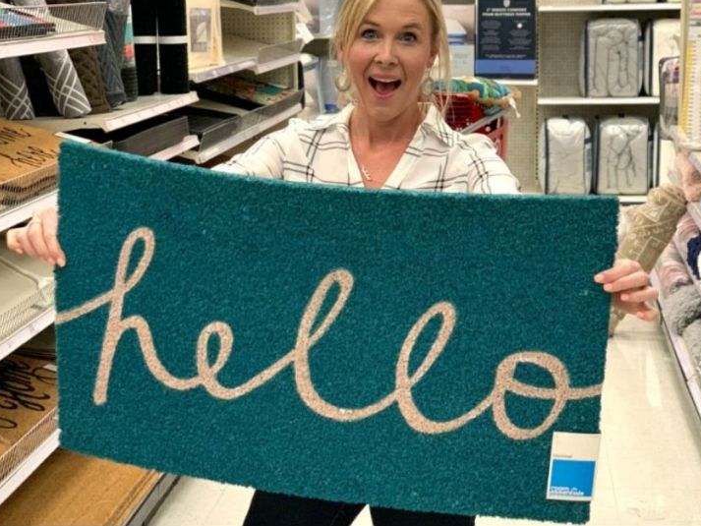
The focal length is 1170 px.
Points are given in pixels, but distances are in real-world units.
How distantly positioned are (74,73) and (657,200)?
2641 mm

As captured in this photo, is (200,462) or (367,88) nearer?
(200,462)

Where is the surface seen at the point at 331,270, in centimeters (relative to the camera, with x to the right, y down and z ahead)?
(-2, 1, 139)

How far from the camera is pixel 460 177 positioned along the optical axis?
189 centimetres

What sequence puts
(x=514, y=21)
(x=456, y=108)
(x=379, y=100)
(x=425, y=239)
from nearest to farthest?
(x=425, y=239) < (x=379, y=100) < (x=456, y=108) < (x=514, y=21)

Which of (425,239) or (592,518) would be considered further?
(592,518)

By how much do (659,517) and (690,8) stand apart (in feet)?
8.57

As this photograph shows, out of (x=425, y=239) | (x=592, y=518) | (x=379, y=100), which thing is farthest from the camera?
(x=592, y=518)

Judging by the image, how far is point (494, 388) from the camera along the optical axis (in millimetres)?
1388

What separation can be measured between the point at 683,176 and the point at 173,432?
3.88 meters

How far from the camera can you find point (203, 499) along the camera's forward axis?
367 centimetres

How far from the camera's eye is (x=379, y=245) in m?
1.38

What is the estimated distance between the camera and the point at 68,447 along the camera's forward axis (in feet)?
5.07

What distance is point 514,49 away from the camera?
8.29 meters

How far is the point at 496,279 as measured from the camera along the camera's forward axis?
136cm

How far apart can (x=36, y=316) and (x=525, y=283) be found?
1833 mm

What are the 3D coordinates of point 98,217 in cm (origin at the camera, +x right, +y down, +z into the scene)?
(-31, -6, 144)

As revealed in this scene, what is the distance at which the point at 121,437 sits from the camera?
1498 millimetres

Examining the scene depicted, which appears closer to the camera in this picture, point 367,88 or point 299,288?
point 299,288

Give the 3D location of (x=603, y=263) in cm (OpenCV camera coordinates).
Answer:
(29, 0, 135)

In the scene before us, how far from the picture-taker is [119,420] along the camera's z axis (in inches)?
58.8

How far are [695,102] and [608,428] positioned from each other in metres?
1.52

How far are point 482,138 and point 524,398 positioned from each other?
2.28 ft
